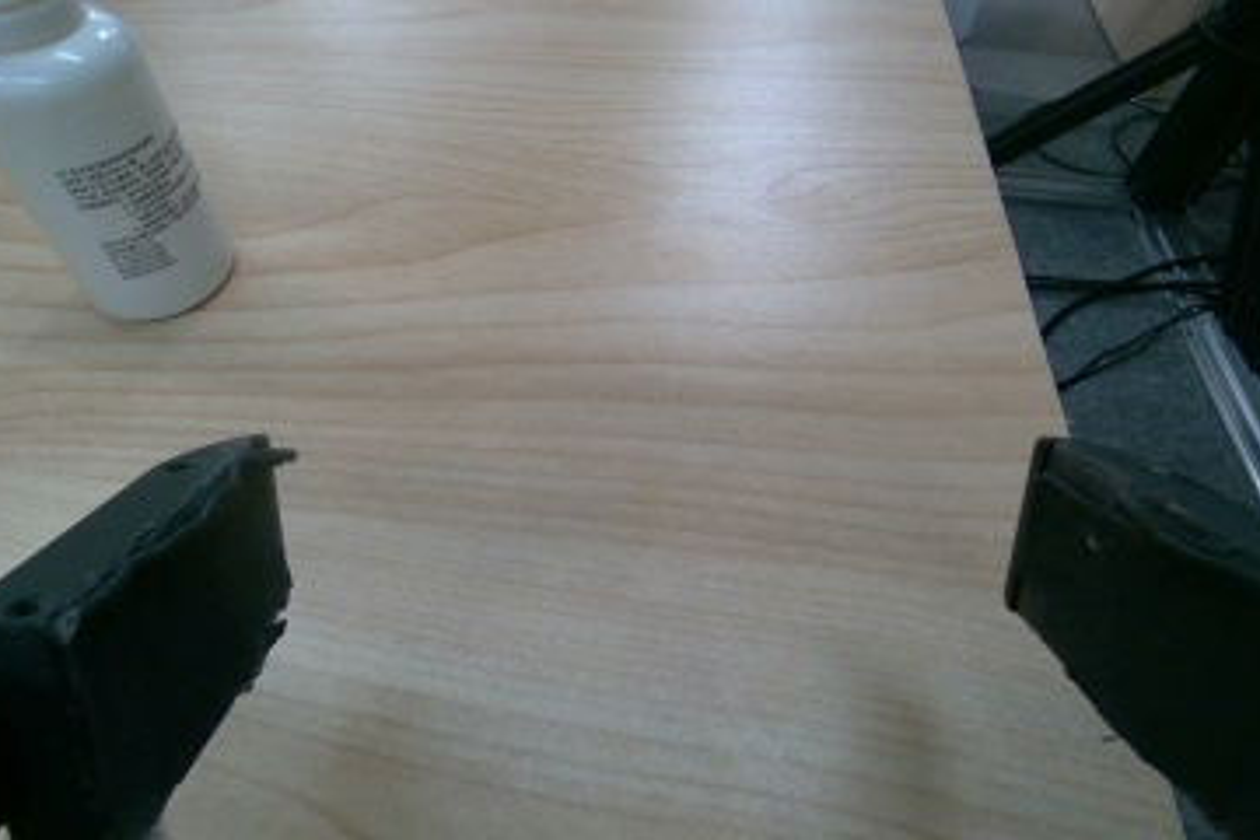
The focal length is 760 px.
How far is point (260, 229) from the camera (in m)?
0.173
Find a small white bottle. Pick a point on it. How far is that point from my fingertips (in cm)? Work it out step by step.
Where the fingertips would meet: pixel (643, 463), depth ≈ 11.2 cm
Small white bottle: pixel (40, 68), depth ≈ 11.9 cm
Ahead = object depth − fingertip depth = 11.9 − 11.2 = 0.7 cm
Right of the fingertips ≈ -9.4 cm
Down from the fingertips ≈ -6.2 cm
Total distance = √(ahead² + right² + down²) = √(0.7² + (-9.4)² + (-6.2)²) = 11.3 cm
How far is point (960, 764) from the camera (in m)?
0.102
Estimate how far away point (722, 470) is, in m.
0.131
